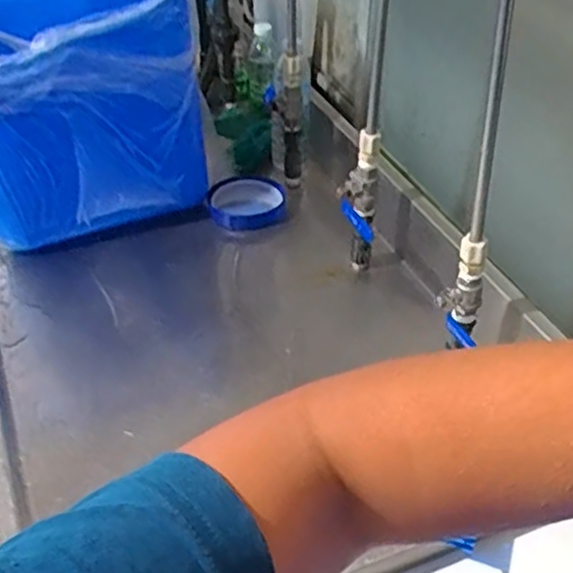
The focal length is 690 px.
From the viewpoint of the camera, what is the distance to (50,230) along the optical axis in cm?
109.9

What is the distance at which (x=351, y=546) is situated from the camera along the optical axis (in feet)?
0.878

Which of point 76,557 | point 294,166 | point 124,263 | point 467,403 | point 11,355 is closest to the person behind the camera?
point 76,557

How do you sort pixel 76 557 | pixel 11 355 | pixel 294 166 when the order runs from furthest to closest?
pixel 294 166, pixel 11 355, pixel 76 557

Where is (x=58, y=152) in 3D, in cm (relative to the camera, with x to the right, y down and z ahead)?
(-31.4, -17.9, 101.6)

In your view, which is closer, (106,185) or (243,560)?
(243,560)

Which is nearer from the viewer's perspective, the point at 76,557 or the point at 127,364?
the point at 76,557

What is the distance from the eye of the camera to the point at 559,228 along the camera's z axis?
1063 millimetres

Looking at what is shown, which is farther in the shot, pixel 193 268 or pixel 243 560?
pixel 193 268

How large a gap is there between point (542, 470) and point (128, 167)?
36.24 inches

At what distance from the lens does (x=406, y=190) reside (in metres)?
1.006

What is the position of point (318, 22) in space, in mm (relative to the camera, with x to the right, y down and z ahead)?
(65, -500, 1429)

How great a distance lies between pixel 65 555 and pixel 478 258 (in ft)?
1.930

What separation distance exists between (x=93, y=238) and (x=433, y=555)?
0.706 metres

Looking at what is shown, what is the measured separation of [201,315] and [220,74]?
62.5 cm

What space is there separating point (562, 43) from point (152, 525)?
0.935 metres

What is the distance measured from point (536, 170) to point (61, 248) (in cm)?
72.1

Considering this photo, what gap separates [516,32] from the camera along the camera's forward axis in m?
0.948

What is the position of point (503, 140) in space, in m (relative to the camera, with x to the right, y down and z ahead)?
(0.313, -0.206, 1.019)

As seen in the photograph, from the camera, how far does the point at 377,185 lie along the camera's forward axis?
0.973 metres

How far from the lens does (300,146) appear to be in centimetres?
120.2

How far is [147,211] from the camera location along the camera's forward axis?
1.113 metres

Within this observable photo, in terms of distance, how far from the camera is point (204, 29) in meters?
1.337
